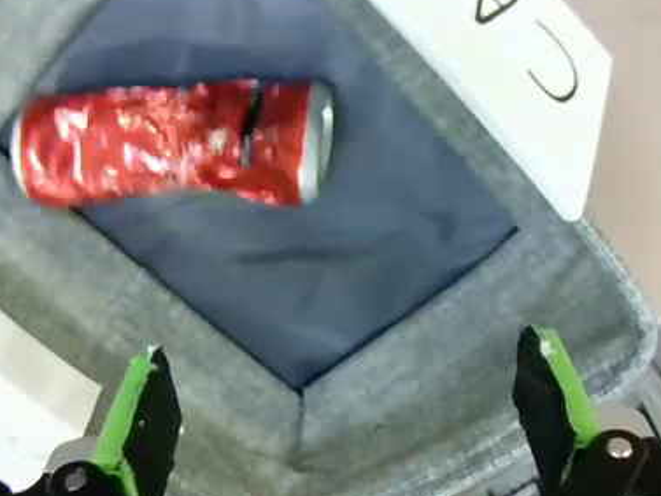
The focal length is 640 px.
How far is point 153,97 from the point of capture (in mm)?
253

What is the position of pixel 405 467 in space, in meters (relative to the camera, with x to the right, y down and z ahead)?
(0.036, 0.106, 0.295)

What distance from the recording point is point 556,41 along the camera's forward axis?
213 mm

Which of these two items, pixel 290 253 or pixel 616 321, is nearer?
pixel 616 321

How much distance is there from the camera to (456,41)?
0.174 m

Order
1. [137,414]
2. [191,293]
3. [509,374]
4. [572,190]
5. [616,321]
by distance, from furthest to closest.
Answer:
[191,293]
[509,374]
[616,321]
[572,190]
[137,414]

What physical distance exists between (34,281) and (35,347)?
0.136ft

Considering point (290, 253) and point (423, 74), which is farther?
point (290, 253)

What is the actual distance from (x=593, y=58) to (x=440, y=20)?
93 mm

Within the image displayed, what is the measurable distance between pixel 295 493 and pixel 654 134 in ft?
0.877

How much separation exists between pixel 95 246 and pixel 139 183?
0.247 feet

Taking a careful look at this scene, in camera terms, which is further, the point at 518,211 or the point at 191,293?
the point at 191,293

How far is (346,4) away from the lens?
249mm

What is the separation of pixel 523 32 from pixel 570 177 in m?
0.053

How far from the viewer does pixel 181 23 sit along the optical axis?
259mm

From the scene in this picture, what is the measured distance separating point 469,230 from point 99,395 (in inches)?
7.68

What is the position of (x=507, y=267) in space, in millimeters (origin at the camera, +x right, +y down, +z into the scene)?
(88, 10, 309)

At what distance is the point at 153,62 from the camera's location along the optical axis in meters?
0.268

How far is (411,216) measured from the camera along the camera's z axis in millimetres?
305

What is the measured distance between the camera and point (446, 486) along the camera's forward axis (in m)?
0.271

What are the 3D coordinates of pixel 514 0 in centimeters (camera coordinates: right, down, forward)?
(6.4, -8.5, 20.4)

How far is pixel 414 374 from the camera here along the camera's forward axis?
1.074 ft

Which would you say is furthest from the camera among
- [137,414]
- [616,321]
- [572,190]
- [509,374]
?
[509,374]
